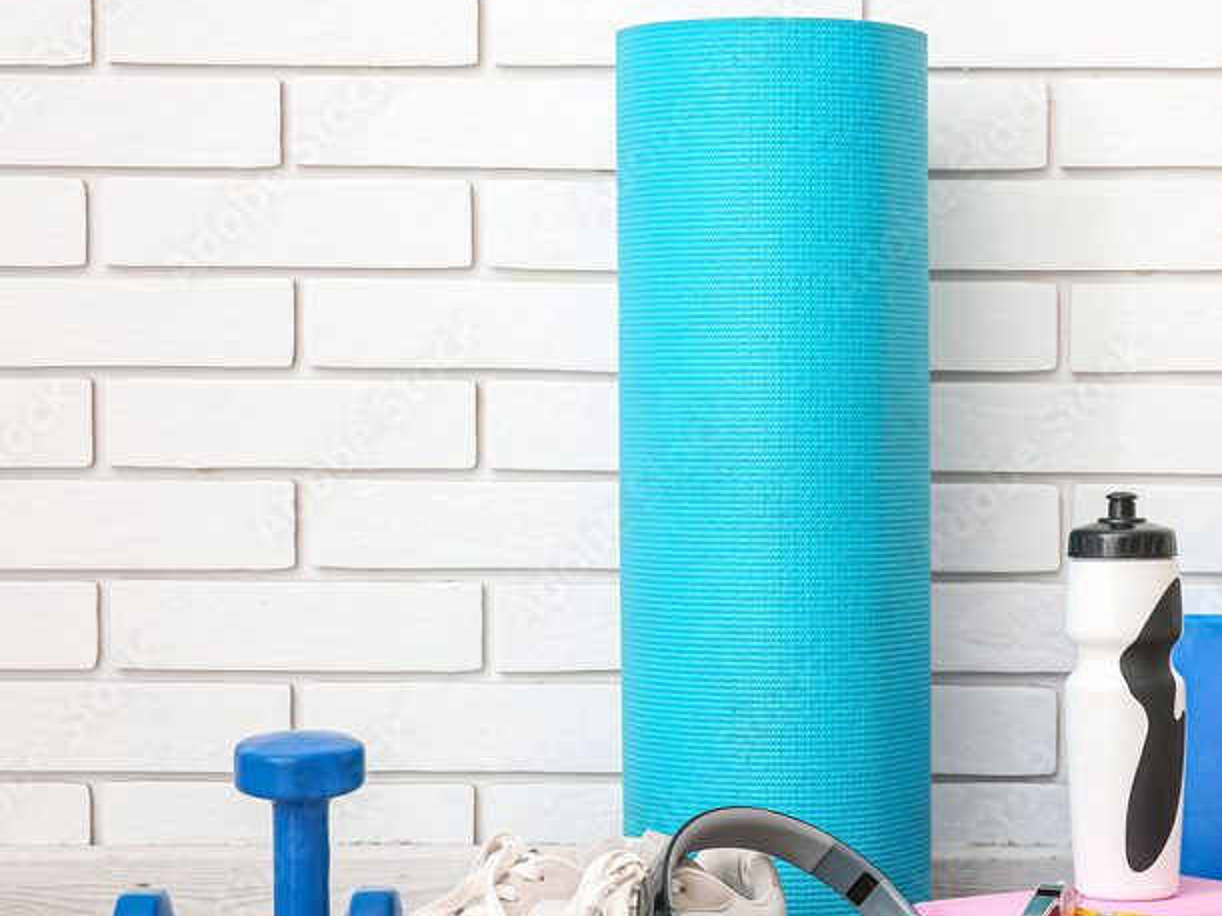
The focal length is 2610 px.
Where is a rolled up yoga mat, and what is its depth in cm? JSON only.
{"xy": [777, 435], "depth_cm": 162.9}
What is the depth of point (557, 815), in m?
1.820
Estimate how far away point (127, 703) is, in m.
1.814
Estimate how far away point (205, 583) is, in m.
1.812
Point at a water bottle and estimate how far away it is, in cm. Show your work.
Pixel: (1125, 709)
Edges: (1121, 493), (1129, 901)
Span in the image = √((1129 - 1121)² + (901 - 493)²) = 408 px
Actual span ≈ 24.8 cm
Distance from the camera = focal length × actual span / span in the image = 2610 × 24.8 / 408 = 158.6 cm
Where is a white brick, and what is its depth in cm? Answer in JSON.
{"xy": [107, 321], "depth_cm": 180.9}
